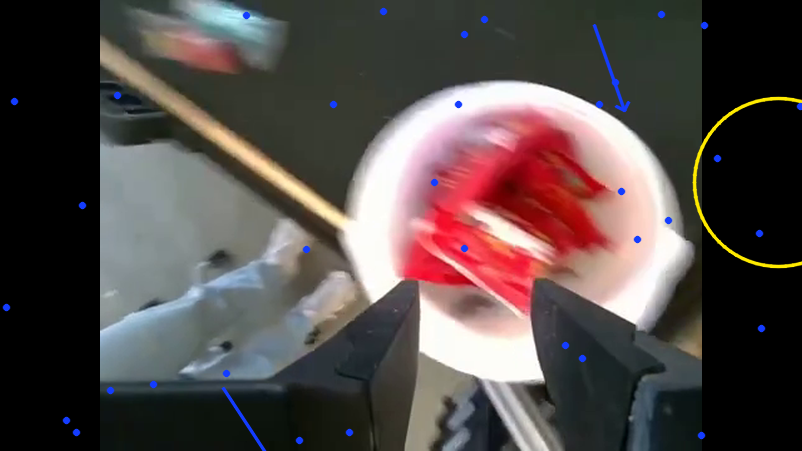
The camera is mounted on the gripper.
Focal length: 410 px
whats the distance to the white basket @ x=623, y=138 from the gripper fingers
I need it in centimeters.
10.5

